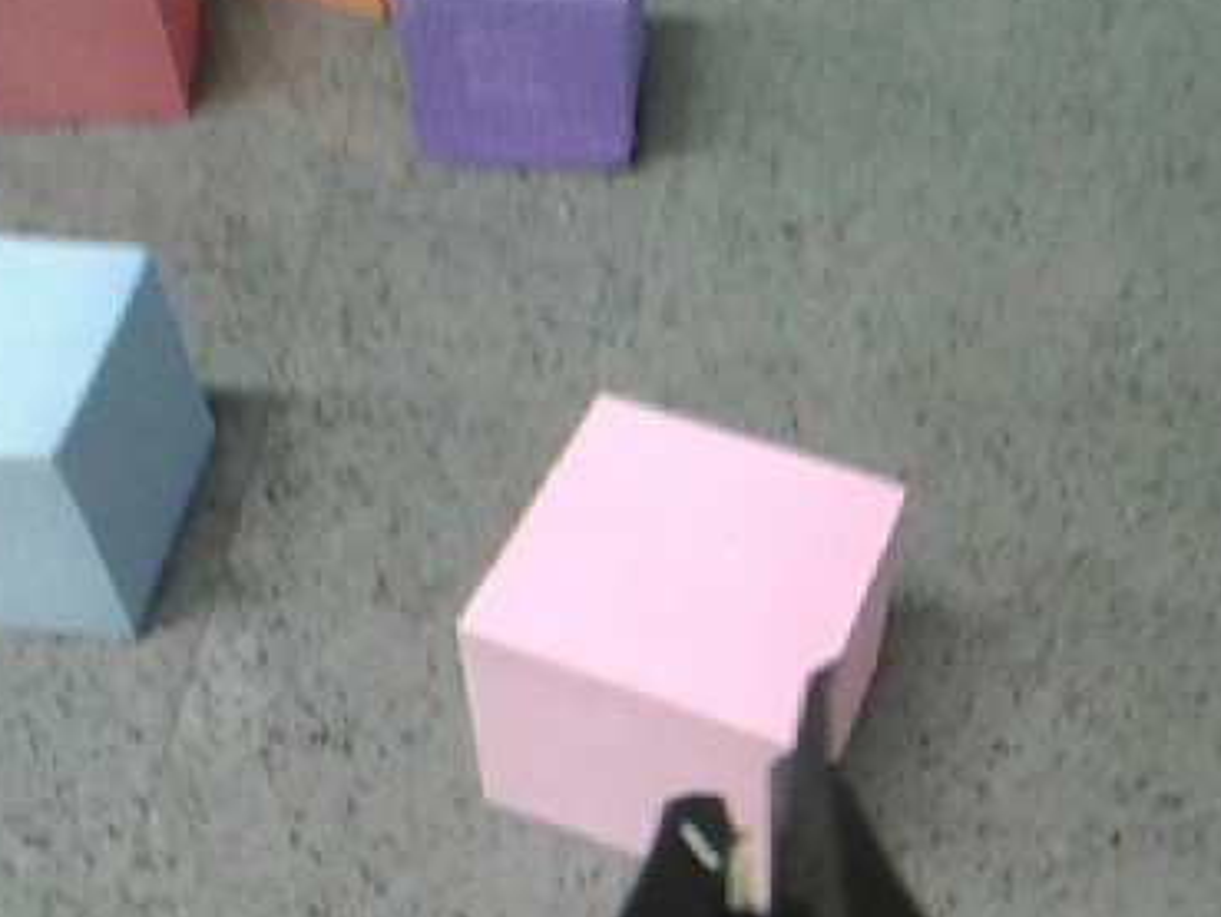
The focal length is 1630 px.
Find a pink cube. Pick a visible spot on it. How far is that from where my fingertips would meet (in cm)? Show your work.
Where the fingertips would meet: at (775, 915), depth ≈ 11.7 cm
Pink cube: at (689, 564), depth ≈ 28.3 cm
Ahead = object depth - fingertip depth = 28.3 - 11.7 = 16.6 cm
Right of the fingertips ≈ -1.1 cm
Down from the fingertips ≈ -1.5 cm
Straight-line distance = sqrt(ahead^2 + right^2 + down^2) = sqrt(16.6^2 + (-1.1)^2 + (-1.5)^2) = 16.7 cm
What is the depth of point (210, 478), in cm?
37.1
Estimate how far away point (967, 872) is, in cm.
31.1
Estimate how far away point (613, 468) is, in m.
0.297
